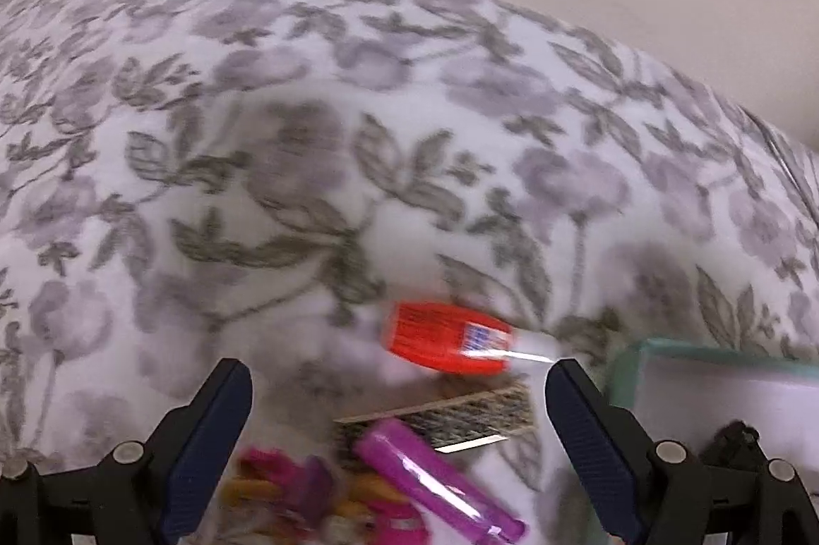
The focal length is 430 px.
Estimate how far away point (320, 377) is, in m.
0.179
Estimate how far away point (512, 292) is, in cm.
19.7
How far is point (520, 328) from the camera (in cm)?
18.9
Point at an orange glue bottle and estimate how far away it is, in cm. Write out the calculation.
Position in the image: (438, 335)
Opposite edges: (463, 374), (479, 312)
Apparent size = sqrt((479 - 463)^2 + (374 - 312)^2) = 64 px
Real size: about 2.7 cm
Distance from the camera = focal length * real size / apparent size = 430 * 2.7 / 64 = 18.1 cm
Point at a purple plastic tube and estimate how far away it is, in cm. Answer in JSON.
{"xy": [391, 447], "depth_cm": 14.4}
